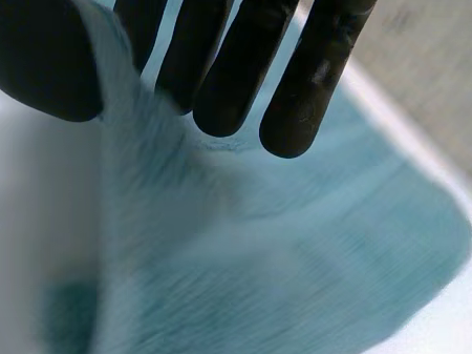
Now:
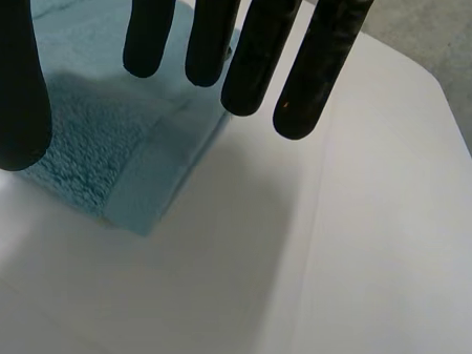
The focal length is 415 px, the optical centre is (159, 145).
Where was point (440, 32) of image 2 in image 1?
out of view
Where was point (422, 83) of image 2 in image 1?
out of view
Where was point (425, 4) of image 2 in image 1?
out of view
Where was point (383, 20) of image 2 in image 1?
out of view
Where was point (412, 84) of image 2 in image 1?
out of view
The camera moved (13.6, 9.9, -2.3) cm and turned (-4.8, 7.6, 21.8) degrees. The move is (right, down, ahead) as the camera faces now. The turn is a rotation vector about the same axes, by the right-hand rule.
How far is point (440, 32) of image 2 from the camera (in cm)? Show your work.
In image 1: out of view, so can't triangulate
Estimated depth ~ 50.5 cm
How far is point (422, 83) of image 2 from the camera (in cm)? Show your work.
In image 1: out of view, so can't triangulate
Estimated depth ~ 45.5 cm
